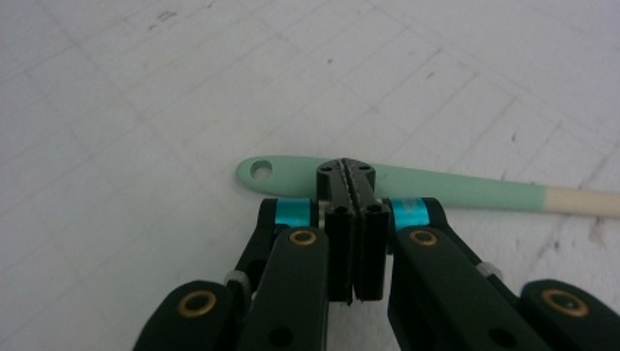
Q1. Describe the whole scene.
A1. A black robotic gripper with blue accents reaches in from the bottom of the view. Beyond its tips, a long mint-green handle with a cream-coloured section lies across a whitish surface marked with faint lines and dark scuffs.

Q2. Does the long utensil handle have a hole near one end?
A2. Yes, it does.

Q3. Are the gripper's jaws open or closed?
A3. The gripper's jaws are closed, or very nearly so.

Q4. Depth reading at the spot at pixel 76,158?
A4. 4.7 inches

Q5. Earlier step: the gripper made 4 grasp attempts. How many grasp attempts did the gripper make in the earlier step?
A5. 4 attempts

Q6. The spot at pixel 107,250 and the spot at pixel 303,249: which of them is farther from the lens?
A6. the spot at pixel 107,250

